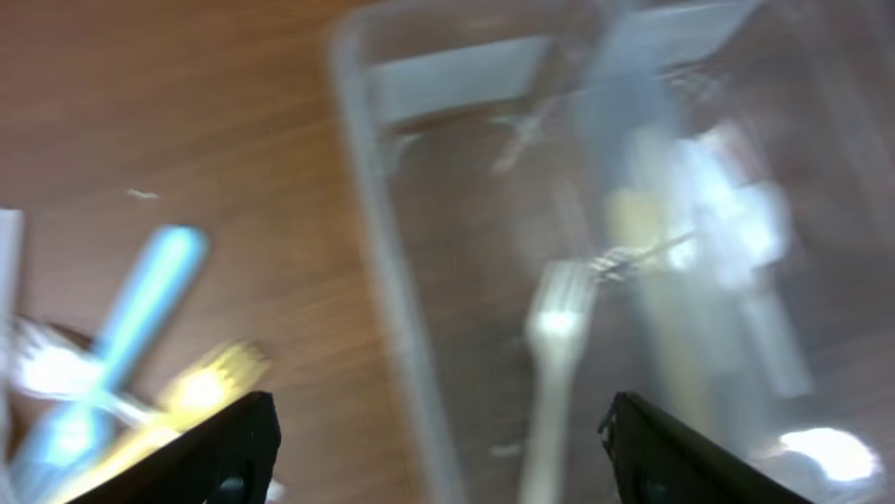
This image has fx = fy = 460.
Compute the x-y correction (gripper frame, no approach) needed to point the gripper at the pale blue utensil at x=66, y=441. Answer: left: 7.6 inches / down: 4.5 inches
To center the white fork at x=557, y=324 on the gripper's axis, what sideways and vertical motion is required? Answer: right: 2.6 inches / down: 3.4 inches
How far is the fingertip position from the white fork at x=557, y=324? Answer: around 7.4 inches
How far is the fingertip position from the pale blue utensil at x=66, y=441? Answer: around 9.5 inches
